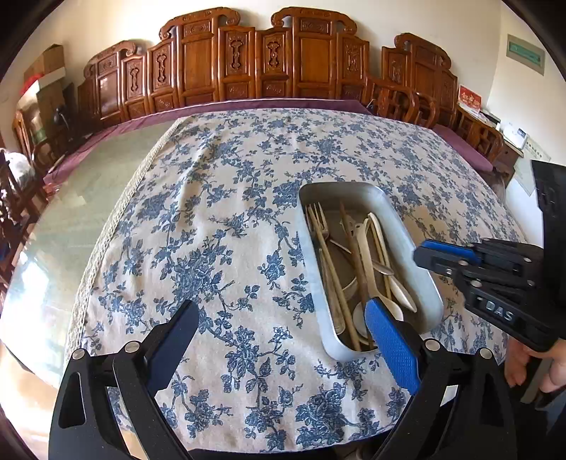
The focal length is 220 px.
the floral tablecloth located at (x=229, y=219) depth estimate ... 30.7 centimetres.
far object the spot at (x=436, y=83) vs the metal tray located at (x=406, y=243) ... The spot at (x=436, y=83).
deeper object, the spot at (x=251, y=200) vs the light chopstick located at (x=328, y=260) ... The spot at (x=251, y=200).
